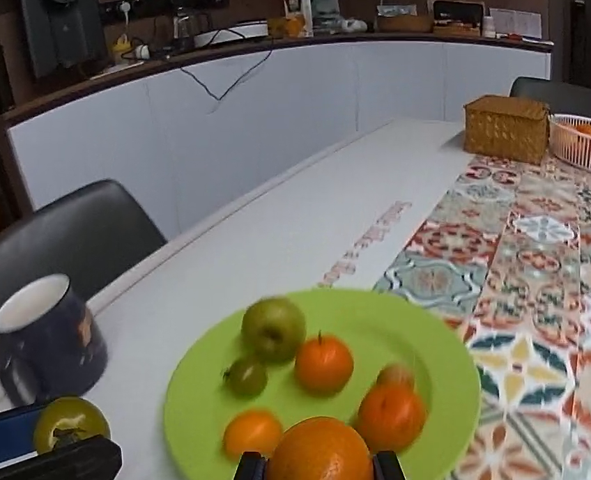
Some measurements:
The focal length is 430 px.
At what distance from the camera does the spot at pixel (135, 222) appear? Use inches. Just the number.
23.1
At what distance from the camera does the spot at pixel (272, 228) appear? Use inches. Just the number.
22.4
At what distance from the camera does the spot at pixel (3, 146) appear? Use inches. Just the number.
31.9
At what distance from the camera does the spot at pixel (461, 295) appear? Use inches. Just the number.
15.1
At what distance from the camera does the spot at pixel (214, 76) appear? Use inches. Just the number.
49.4
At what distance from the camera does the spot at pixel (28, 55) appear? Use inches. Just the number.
43.4
